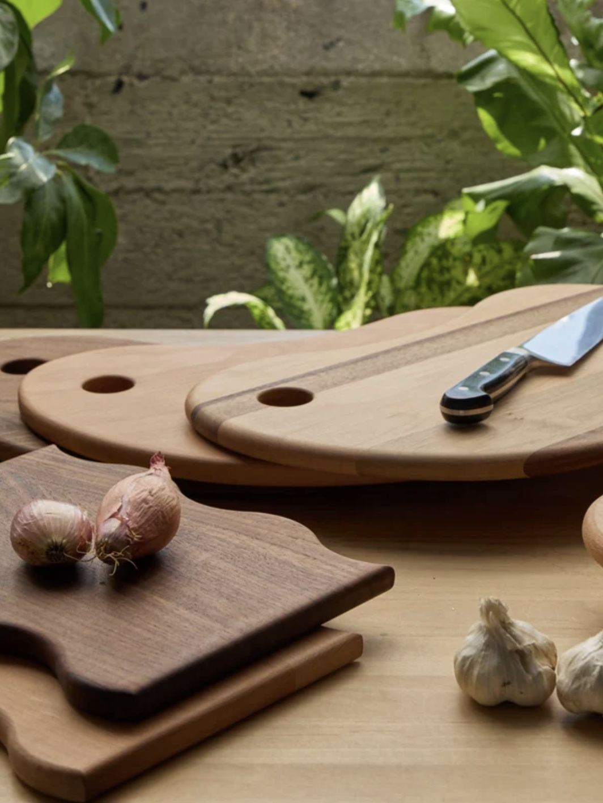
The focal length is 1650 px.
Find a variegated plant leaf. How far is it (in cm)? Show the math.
Position in the image: (366, 276)
Opposite edges: (352, 328), (389, 206)
Size in pixels = sqrt((389 - 352)^2 + (328 - 206)^2) = 127 px
True size ≈ 15.7 cm
Depth = focal length * true size / size in pixels = 1650 * 15.7 / 127 = 204.0 cm
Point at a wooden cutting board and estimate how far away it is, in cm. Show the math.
Position in the image: (167, 394)
Opposite edges: (29, 423), (463, 311)
Size in pixels = sqrt((463 - 29)^2 + (423 - 311)^2) = 448 px
True size ≈ 34.3 cm
Depth = focal length * true size / size in pixels = 1650 * 34.3 / 448 = 126.3 cm
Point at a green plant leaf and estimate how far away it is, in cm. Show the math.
Position in the image: (83, 253)
Opposite edges: (73, 176), (92, 326)
Size in pixels = sqrt((92 - 73)^2 + (326 - 176)^2) = 151 px
True size ≈ 15.9 cm
Depth = focal length * true size / size in pixels = 1650 * 15.9 / 151 = 173.7 cm
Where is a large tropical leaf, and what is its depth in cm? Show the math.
Position in the image: (524, 113)
Opposite edges: (466, 65), (584, 163)
Size in pixels = sqrt((584 - 466)^2 + (163 - 65)^2) = 153 px
True size ≈ 17.4 cm
Depth = focal length * true size / size in pixels = 1650 * 17.4 / 153 = 187.6 cm
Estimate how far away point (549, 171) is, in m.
1.90
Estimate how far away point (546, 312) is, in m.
1.39
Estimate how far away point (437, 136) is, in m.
2.28
